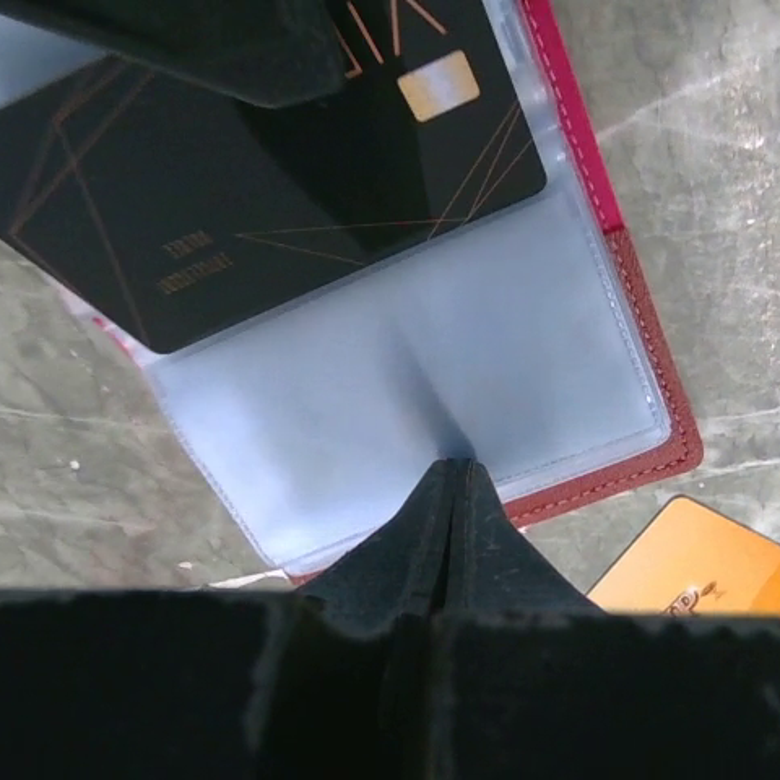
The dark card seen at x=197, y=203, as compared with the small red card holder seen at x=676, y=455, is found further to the left in the image.
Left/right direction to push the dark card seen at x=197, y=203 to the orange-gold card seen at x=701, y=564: right.
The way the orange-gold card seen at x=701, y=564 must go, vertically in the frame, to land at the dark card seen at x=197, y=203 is up.
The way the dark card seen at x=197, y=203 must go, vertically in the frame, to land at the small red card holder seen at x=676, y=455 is down.
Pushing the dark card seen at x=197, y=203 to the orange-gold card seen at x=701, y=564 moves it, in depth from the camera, farther
